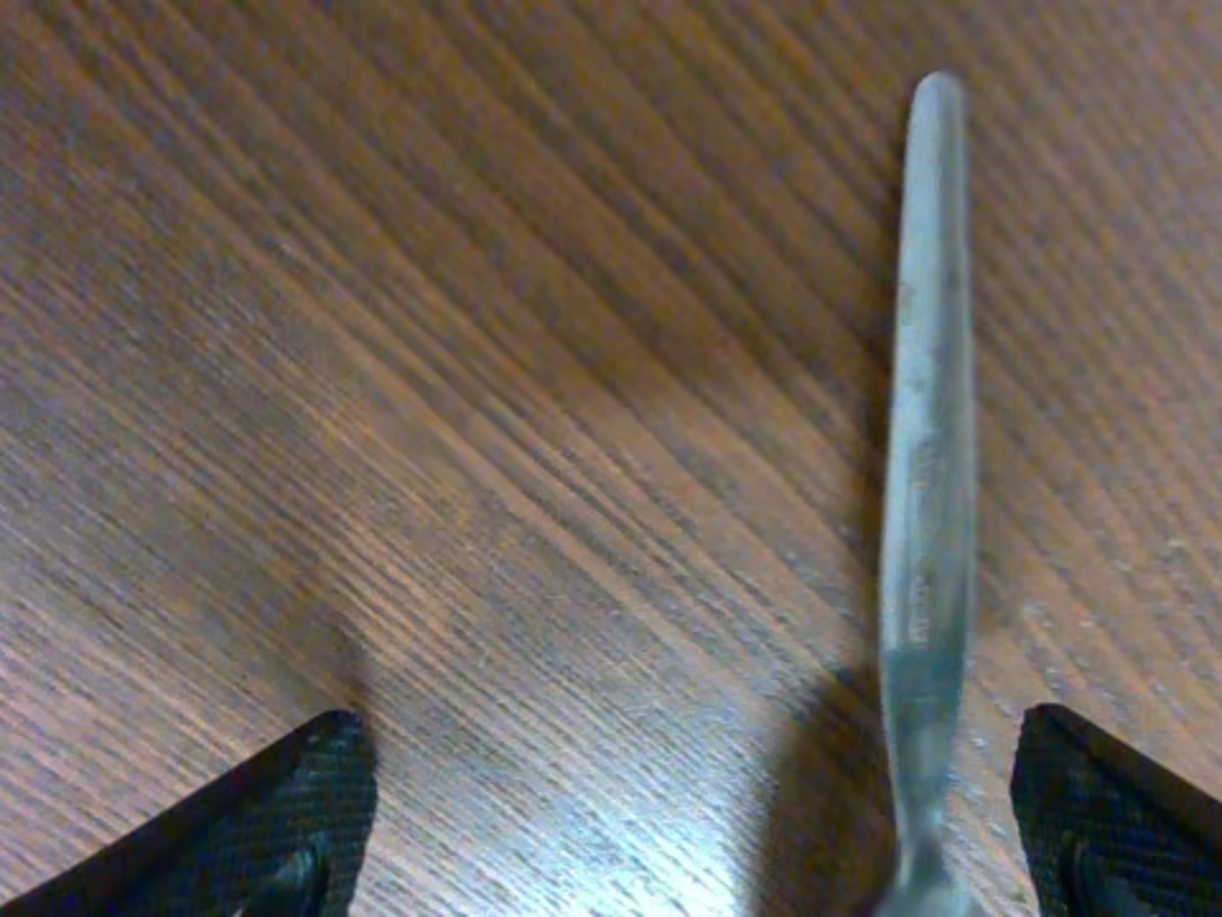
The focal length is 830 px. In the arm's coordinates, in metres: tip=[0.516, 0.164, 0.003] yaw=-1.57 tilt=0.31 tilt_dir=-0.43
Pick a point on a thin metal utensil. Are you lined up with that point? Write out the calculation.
Thin metal utensil: at (927, 564)
Spot straight below the gripper: (683, 718)
Offset right in the image ≈ 0.031 m
Offset up in the image ≈ 0.019 m
Image right, in the arm's axes = (cos(yaw), sin(yaw)) = (cos(-1.57), sin(-1.57)) = (0.001, -1.000)
Image up, in the arm's axes = (-sin(yaw), cos(yaw)) = (1.000, 0.001)
Move = offset right × image right + offset up × image up = 0.031 × (0.001, -1.000) + 0.019 × (1.000, 0.001) = (0.019, -0.031) m
Target = tip + move = (0.516, 0.164) + (0.019, -0.031) = (0.535, 0.133) m
Length of the move = √(0.019² + (-0.031)²) = 0.036 m
Lined up (within 0.02 m)? 0.036 ≥ 0.02, so no
